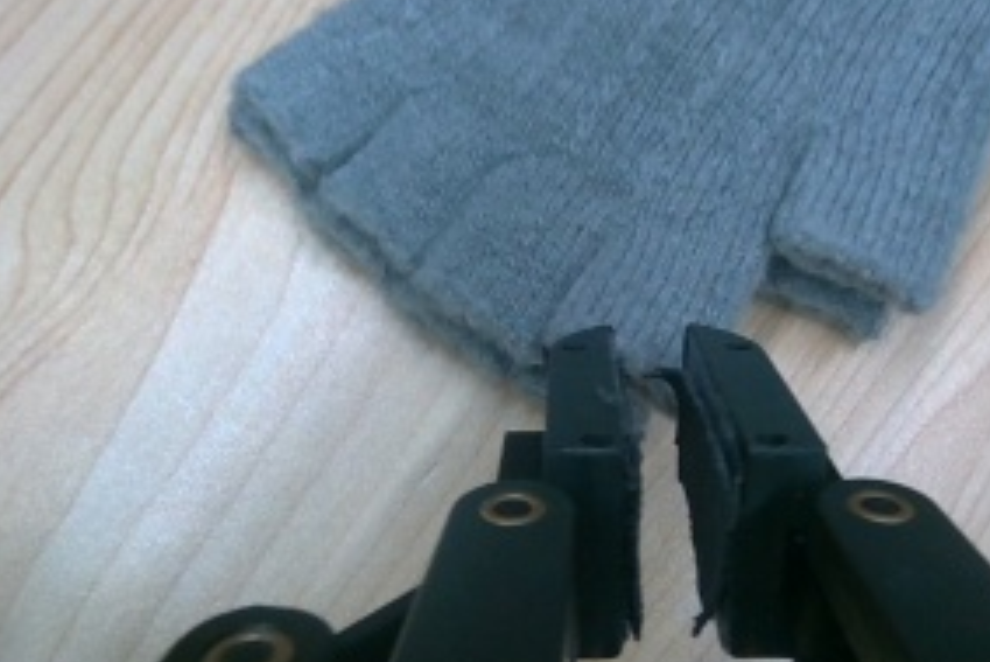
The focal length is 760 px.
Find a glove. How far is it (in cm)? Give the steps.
Pixel: (585, 152)
Opposite edges: (299, 182), (974, 182)
Apparent size = 974 - 299 = 675 px
Actual size: about 11.4 cm
Depth = focal length * actual size / apparent size = 760 * 11.4 / 675 = 12.8 cm
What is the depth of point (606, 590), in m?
0.083
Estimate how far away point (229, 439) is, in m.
0.127
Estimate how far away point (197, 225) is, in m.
0.136
